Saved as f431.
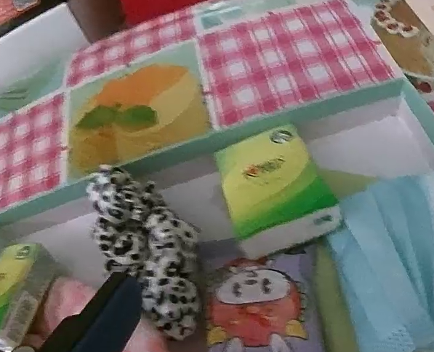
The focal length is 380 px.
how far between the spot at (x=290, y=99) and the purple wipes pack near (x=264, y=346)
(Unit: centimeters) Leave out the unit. 15.6
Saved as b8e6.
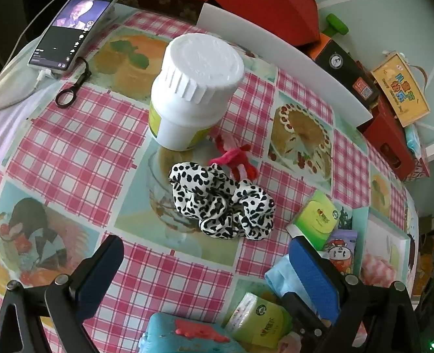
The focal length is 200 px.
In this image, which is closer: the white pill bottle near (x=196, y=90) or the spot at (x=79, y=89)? white pill bottle near (x=196, y=90)
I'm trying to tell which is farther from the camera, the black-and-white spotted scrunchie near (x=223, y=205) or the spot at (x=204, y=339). black-and-white spotted scrunchie near (x=223, y=205)
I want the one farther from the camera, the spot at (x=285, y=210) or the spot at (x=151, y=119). spot at (x=285, y=210)
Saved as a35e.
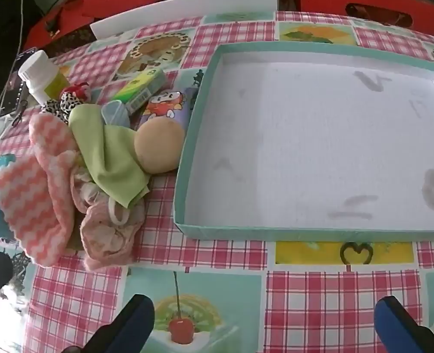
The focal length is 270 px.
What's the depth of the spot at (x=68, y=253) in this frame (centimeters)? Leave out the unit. 23.1
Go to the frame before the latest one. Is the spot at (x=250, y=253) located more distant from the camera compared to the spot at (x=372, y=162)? No
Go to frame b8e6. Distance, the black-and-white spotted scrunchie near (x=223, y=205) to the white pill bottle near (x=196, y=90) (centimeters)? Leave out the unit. 9.3
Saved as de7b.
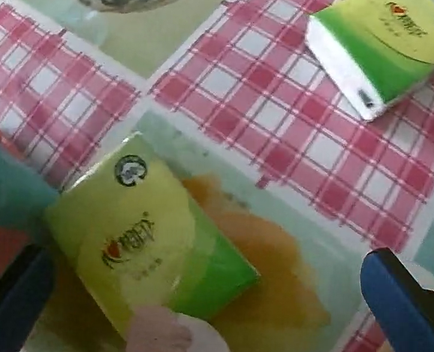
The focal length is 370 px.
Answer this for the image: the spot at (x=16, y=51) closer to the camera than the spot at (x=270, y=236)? No
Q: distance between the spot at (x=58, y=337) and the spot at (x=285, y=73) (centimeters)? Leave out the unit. 14.5
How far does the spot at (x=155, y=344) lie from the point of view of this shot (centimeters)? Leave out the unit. 8.5
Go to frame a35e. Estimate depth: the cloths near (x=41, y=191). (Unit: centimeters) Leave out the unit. 21.8
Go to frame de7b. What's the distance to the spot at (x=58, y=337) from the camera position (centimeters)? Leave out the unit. 12.7
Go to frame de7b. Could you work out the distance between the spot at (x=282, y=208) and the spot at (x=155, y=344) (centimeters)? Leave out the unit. 7.1
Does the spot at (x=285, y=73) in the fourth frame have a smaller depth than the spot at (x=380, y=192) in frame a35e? Yes
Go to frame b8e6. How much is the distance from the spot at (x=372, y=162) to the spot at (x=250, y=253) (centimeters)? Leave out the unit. 33.9
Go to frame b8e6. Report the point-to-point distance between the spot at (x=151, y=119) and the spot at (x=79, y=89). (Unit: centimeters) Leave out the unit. 10.6
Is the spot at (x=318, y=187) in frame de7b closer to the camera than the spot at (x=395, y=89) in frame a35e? Yes
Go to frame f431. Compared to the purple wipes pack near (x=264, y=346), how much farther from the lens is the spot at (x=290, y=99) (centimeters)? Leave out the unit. 9.1
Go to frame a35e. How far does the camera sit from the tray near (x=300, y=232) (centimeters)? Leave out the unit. 17.1
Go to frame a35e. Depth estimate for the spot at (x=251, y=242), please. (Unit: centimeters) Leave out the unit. 19.5
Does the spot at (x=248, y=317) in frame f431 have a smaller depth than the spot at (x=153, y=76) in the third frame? Yes
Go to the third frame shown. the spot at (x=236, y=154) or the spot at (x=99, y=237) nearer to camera spot at (x=99, y=237)
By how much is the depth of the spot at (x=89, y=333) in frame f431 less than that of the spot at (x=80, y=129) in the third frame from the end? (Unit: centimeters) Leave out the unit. 7.4
